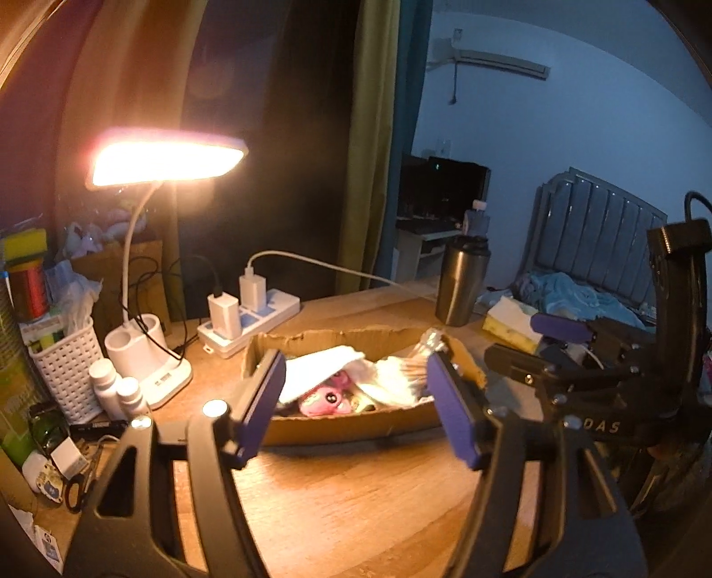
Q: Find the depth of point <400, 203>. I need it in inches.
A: 62.8 inches
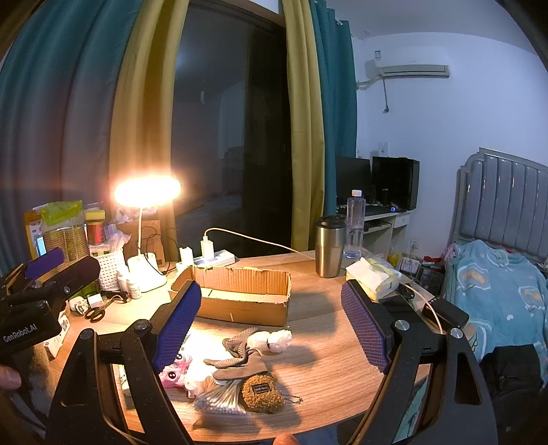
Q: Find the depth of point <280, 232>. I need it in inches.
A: 50.5 inches
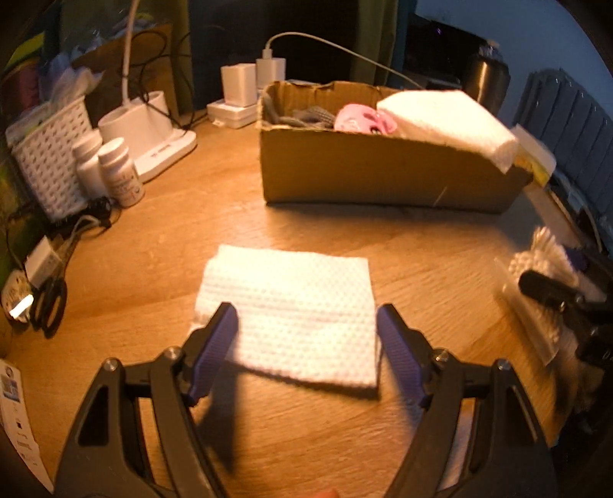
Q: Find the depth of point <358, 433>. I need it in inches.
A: 3.5 inches
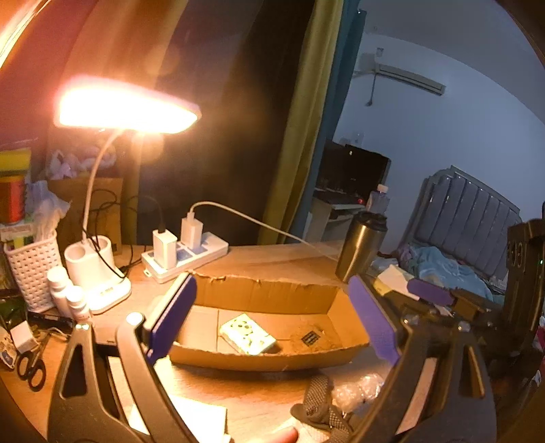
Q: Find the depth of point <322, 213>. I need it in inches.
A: 49.6 inches
